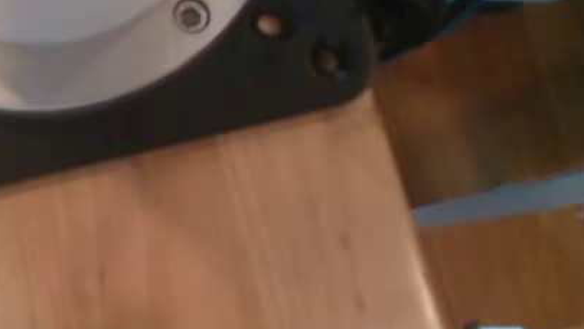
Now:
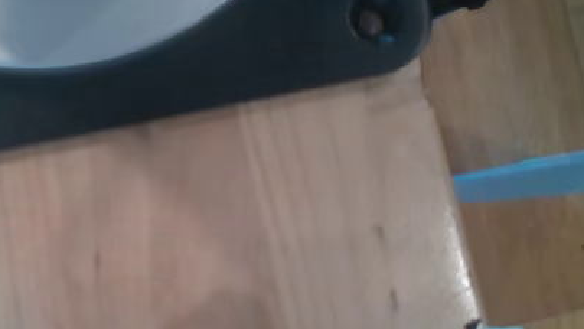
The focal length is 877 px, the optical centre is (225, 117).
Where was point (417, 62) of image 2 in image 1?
[369, 95]
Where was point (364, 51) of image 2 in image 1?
[322, 85]
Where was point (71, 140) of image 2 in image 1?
[74, 172]
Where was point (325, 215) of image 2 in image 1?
[296, 229]
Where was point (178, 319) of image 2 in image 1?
[172, 324]
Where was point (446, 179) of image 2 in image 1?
[400, 194]
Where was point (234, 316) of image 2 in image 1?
[221, 320]
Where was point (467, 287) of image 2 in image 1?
[423, 289]
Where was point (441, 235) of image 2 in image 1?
[398, 243]
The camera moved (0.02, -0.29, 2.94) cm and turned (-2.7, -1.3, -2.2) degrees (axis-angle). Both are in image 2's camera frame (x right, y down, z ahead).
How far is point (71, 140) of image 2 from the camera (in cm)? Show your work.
Match in image 1: (74, 172)
Lens distortion: small
Corrected for the turn = (74, 172) rotated by (2.7, 1.3, 2.2) degrees = (93, 125)
Disparity in x = 93 - 71 = 22 px
Pixels from centre = 93 - 225 = -132 px
Depth = (focal length * move right - pixels from centre * move ahead) / disparity = (877 * 0.02 - (-132) * 2.94) / 22 = (17.54 - (-388.08)) / 22 = 405.62 / 22 = 18.4 cm
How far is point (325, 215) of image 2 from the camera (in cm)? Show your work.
Match in image 1: (296, 229)
Lens distortion: small
Corrected for the turn = (296, 229) rotated by (2.7, 1.3, 2.2) degrees = (312, 190)
Disparity in y = 190 - 215 = -25 px
Pixels from centre = 190 - 117 = 73 px
Depth = (focal length * move down - pixels from centre * move ahead) / disparity = (877 * (-0.29) - 73 * 2.94) / (-25) = (-254.33 - 214.62) / (-25) = -468.95 / (-25) = 18.8 cm
